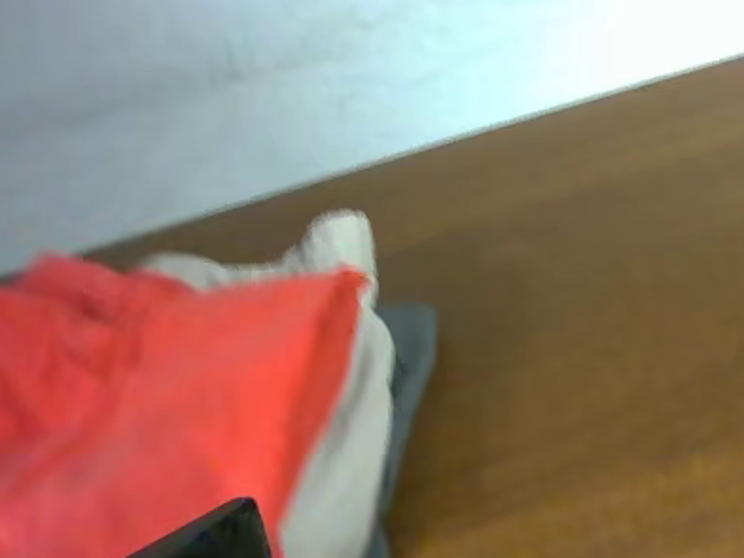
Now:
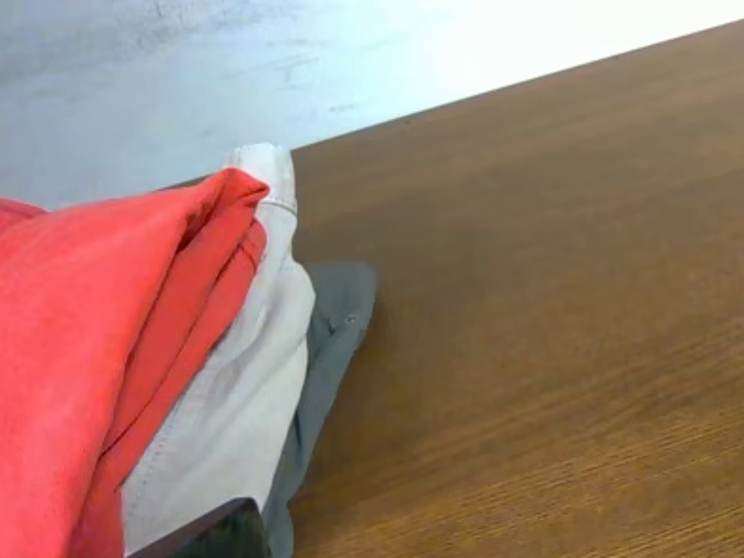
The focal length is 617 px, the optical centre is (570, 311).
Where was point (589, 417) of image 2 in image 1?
[622, 454]
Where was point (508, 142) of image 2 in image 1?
[544, 178]
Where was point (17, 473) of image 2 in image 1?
hidden
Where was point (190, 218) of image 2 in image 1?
[320, 318]
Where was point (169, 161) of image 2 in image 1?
[233, 183]
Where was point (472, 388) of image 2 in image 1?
[524, 424]
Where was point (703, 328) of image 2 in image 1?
[717, 377]
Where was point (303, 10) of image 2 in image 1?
[358, 50]
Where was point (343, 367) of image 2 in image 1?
[415, 402]
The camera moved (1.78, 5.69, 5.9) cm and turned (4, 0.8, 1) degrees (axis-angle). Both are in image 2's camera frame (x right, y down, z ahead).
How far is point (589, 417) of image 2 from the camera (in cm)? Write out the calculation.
Match in image 1: (622, 454)
Lens distortion: small
With the camera's turn undone = (622, 454) rotated by (-4, -0.8, -1) degrees = (617, 499)
Parallax in y = 499 − 417 = 82 px
Pixels from centre = 499 − 311 = 188 px
Depth = (focal length × move down − pixels from centre × move ahead) ÷ parallax = (617 × 5.69 − 188 × 5.9) ÷ 82 = (3510.73 − 1109.2) ÷ 82 = 2401.53 ÷ 82 = 29.3 cm
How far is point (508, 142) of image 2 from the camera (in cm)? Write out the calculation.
Match in image 1: (544, 178)
Lens distortion: small
With the camera's turn undone = (544, 178) rotated by (-4, -0.8, -1) degrees = (534, 223)
Parallax in y = 223 − 142 = 81 px
Pixels from centre = 223 − 311 = -88 px
Depth = (focal length × move down − pixels from centre × move ahead) ÷ parallax = (617 × 5.69 − (-88) × 5.9) ÷ 81 = (3510.73 − (-519.2)) ÷ 81 = 4029.93 ÷ 81 = 49.8 cm
